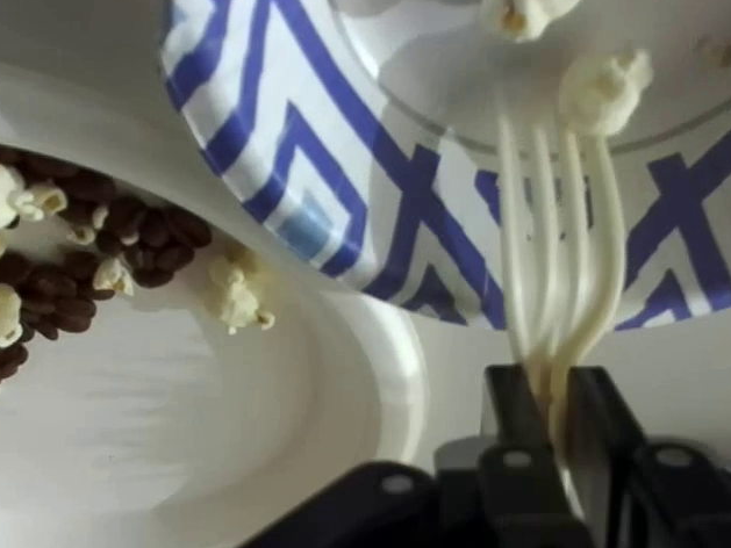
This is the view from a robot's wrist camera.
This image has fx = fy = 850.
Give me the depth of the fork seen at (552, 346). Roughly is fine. The camera is 0.17 m from the fork seen at (552, 346).
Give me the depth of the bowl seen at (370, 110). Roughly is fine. The camera is 0.17 m from the bowl seen at (370, 110).
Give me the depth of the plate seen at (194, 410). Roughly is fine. The camera is 0.26 m from the plate seen at (194, 410).
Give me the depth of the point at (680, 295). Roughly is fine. The camera is 0.17 m from the point at (680, 295).
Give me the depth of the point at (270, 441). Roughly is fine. The camera is 0.27 m from the point at (270, 441).
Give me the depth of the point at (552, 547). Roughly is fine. The camera is 0.10 m from the point at (552, 547).
